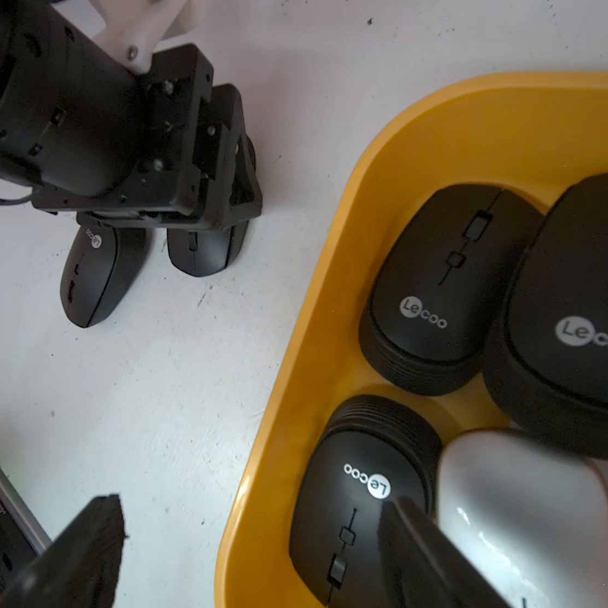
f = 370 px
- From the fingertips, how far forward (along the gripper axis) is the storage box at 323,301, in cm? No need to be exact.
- The storage box at 323,301: 8 cm.
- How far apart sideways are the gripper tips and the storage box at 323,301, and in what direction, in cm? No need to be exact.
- Roughly 3 cm to the right.
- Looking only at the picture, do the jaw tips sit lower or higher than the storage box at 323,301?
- The jaw tips are lower in the picture.
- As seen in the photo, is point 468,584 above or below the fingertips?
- Point 468,584 appears below the fingertips in the photo.
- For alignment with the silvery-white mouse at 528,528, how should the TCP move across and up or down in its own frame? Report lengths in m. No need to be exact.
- Move 0.10 m to the right and 0.04 m down.
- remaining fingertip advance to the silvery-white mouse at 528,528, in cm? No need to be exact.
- About 3 cm.
